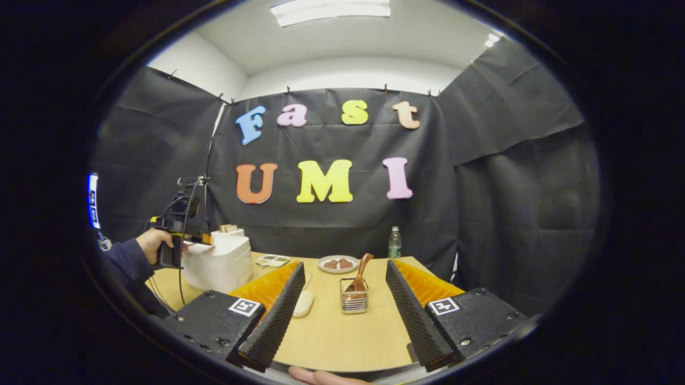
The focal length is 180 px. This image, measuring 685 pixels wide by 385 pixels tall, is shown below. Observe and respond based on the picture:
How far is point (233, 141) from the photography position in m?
1.03

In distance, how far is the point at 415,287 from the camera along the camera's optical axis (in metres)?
0.10

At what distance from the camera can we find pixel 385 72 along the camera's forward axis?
48.38 inches

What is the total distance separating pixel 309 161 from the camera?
106.9cm

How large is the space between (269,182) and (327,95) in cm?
82.3

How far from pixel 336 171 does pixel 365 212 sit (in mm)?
331

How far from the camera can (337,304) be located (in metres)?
0.42

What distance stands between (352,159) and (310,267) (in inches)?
29.46

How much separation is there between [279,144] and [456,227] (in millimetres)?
1337

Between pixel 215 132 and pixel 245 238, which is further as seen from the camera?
pixel 215 132

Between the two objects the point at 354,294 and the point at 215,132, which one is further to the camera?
the point at 215,132

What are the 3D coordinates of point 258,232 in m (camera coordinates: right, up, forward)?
(-0.541, -0.265, 0.985)

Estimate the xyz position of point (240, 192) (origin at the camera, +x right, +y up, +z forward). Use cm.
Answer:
(-68.4, 2.5, 100.2)

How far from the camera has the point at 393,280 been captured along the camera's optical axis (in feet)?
0.41

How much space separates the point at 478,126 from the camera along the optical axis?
687 mm

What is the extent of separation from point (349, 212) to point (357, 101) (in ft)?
2.92

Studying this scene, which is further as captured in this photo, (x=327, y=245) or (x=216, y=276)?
(x=327, y=245)

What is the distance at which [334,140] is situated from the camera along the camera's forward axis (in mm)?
1080

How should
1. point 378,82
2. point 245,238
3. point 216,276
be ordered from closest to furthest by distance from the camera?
point 216,276 → point 245,238 → point 378,82

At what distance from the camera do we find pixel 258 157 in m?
1.04

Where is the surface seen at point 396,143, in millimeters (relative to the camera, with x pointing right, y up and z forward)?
(345, 385, 1047)

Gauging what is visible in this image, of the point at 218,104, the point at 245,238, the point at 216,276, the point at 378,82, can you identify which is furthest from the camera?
the point at 378,82

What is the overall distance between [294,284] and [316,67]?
222.8 cm
